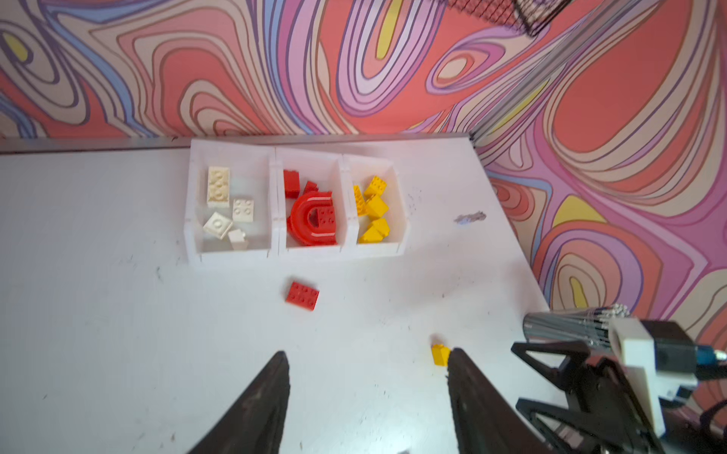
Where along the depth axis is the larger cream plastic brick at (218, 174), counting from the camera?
Roughly 0.440 m from the viewpoint.
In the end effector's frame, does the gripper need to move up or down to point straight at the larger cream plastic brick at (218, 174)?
Move the gripper down.
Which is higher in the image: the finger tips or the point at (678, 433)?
The finger tips are higher in the image.
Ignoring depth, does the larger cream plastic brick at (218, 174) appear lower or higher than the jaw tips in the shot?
In the shot, the larger cream plastic brick at (218, 174) appears higher than the jaw tips.
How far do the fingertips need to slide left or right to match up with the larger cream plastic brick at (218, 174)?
0.253 m left, more or less.
